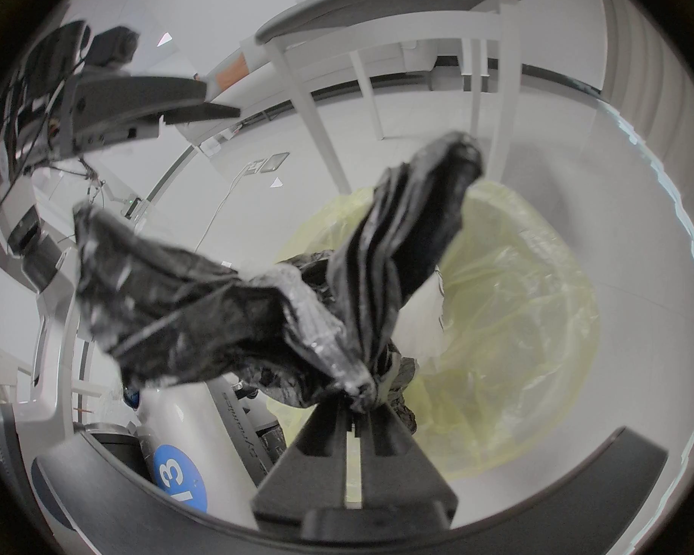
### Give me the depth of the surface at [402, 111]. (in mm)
Around 710 mm

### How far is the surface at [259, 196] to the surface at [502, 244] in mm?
Around 829 mm

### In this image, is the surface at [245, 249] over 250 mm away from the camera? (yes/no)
Yes

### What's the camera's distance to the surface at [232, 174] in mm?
Around 999 mm

